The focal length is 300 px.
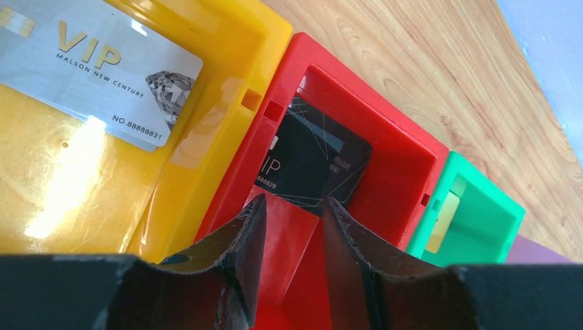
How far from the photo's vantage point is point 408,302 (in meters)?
0.047

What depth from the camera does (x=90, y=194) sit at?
0.531 feet

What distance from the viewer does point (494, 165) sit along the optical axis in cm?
34.8

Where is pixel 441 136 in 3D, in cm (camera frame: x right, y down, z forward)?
(14.4, -3.1, 29.4)

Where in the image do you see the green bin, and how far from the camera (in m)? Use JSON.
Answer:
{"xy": [481, 220], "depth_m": 0.253}

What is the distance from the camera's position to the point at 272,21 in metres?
0.116

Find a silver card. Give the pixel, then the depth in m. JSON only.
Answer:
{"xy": [96, 69], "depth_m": 0.144}

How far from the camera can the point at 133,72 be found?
151 mm

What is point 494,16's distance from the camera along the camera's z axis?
0.297m

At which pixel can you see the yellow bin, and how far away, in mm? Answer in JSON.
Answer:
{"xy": [214, 131], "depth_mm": 120}

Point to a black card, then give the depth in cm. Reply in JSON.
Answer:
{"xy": [312, 161], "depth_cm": 18.6}

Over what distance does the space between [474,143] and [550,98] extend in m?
0.153

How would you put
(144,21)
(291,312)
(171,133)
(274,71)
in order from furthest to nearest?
1. (291,312)
2. (171,133)
3. (144,21)
4. (274,71)

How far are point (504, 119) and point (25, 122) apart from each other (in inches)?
16.62

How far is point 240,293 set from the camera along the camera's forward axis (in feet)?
0.259

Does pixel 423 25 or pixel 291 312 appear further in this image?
pixel 423 25

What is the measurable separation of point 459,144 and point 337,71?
233 mm

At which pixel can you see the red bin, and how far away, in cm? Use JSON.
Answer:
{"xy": [406, 172], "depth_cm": 18.6}

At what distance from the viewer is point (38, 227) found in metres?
0.154

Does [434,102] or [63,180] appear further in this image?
[434,102]

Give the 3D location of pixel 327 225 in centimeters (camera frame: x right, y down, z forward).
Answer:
(1.3, 2.4, 12.5)

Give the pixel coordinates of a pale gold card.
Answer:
(446, 215)
